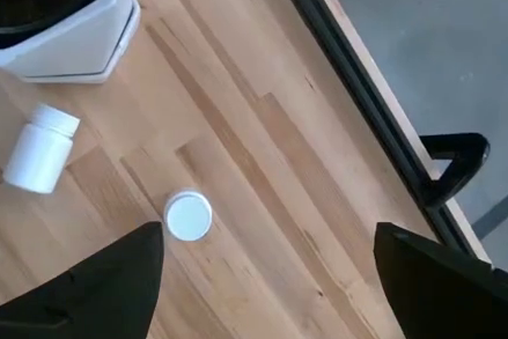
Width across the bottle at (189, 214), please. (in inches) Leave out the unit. 1.5
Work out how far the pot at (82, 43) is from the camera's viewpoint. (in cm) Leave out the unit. 25.5
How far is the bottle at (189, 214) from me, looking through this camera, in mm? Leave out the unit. 296
